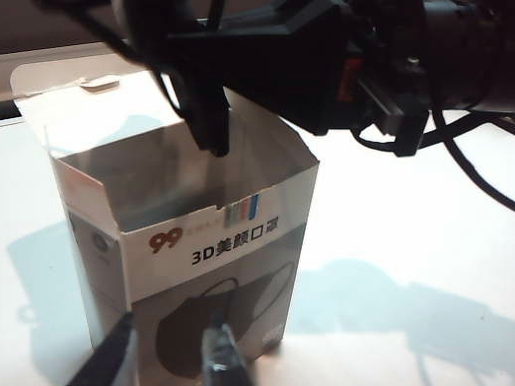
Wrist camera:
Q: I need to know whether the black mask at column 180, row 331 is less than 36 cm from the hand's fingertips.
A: Yes.
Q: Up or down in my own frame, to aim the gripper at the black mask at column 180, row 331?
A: Down.
